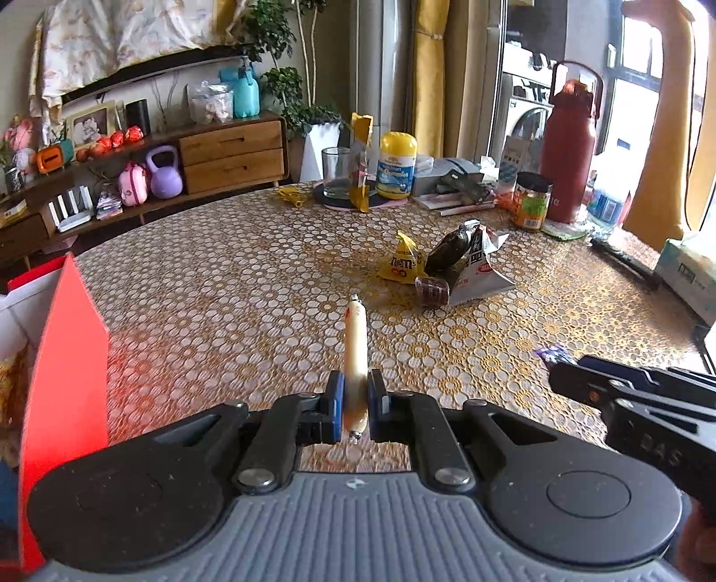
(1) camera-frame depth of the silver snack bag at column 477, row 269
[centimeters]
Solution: The z-distance from the camera to the silver snack bag at column 477, row 269 is 32.2 cm.
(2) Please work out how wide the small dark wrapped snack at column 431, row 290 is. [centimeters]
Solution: Edge to edge, the small dark wrapped snack at column 431, row 290 spans 3.3 cm.
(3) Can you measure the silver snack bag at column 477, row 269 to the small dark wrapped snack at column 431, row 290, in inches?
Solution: The segment joining the silver snack bag at column 477, row 269 and the small dark wrapped snack at column 431, row 290 has a length of 2.2 in.
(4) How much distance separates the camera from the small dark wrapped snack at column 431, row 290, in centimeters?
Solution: The small dark wrapped snack at column 431, row 290 appears at a camera distance of 31.6 cm.
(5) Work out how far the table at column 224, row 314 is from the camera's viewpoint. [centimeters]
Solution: Measured from the camera, the table at column 224, row 314 is 32.4 cm away.
